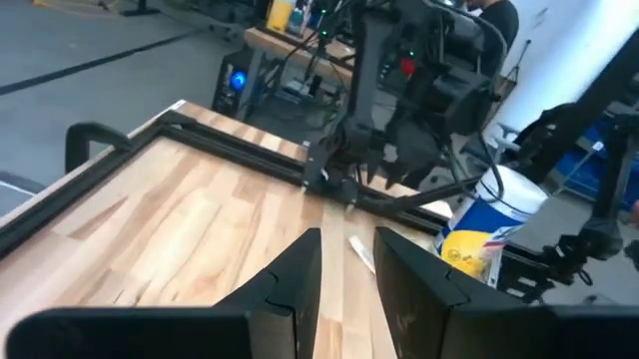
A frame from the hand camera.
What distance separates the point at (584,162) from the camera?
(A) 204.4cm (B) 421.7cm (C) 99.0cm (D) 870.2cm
(B)
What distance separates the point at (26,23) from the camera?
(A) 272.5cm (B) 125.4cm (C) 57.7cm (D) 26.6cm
(A)
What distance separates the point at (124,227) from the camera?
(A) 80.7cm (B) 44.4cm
(B)
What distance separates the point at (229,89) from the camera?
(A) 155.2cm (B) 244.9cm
(B)
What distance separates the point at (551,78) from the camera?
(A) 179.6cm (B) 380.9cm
(B)
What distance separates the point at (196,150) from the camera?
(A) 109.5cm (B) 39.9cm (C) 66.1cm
(C)
